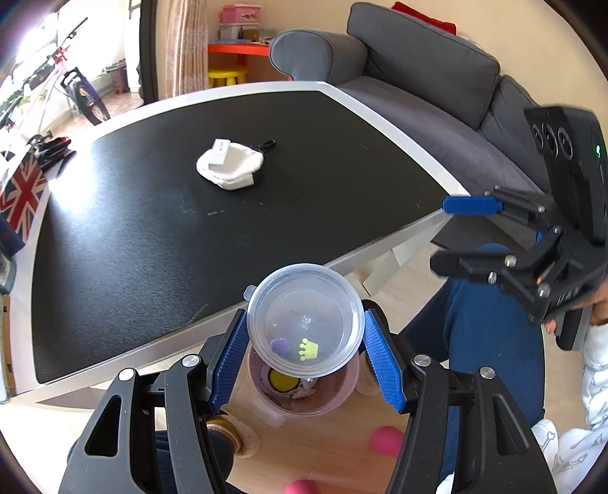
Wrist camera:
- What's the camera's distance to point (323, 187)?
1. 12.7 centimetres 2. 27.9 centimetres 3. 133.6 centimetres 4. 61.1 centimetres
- 2
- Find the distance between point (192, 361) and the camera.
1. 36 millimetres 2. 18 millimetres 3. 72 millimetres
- 3
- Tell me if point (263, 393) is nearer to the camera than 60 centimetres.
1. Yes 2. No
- 1
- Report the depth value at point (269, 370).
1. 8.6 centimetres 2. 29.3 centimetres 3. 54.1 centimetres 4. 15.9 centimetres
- 3
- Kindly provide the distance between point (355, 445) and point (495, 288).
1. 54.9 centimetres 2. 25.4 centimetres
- 1
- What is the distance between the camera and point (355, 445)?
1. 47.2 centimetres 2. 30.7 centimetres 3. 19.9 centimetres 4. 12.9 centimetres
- 1
